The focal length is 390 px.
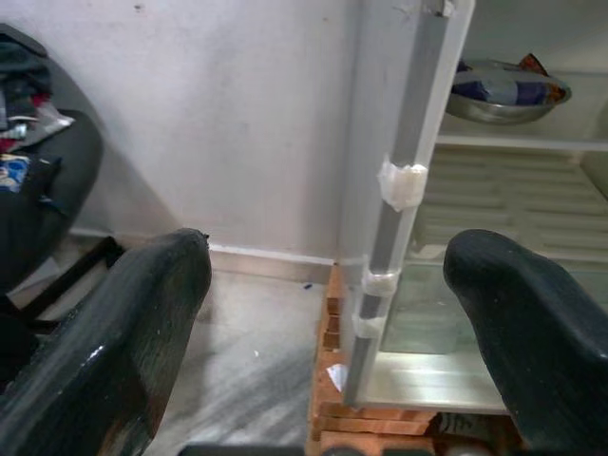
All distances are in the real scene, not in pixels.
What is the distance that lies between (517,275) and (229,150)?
31.82 inches

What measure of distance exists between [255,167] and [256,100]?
152 mm

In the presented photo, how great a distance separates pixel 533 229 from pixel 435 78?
35.1cm

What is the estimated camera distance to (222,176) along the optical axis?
0.876 m

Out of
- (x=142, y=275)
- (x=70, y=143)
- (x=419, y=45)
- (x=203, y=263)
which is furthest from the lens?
(x=70, y=143)

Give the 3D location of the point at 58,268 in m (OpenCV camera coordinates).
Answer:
(-0.657, 0.105, 1.019)

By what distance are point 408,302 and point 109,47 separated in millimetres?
711

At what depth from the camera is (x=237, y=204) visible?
92.1 centimetres

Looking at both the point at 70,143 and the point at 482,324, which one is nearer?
the point at 482,324

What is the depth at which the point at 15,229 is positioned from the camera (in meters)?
0.504

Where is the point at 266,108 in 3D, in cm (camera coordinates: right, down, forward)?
(-7.8, -24.0, 76.9)

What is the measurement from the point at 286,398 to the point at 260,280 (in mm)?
324

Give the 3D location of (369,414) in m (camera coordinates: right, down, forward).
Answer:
(0.113, 0.328, 0.677)

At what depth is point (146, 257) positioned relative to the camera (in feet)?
0.244

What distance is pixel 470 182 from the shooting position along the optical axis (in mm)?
590

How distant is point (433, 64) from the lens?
10.16 inches

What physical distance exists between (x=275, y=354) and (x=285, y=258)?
242 millimetres

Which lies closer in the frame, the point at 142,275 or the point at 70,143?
the point at 142,275

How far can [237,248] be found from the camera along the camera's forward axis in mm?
1013

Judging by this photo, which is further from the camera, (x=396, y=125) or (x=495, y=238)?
(x=396, y=125)

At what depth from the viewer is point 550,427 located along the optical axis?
0.215ft

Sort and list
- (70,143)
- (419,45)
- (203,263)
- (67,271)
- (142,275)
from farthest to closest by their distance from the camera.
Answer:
(67,271) > (70,143) > (419,45) > (203,263) > (142,275)

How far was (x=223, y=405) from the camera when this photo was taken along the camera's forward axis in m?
0.811
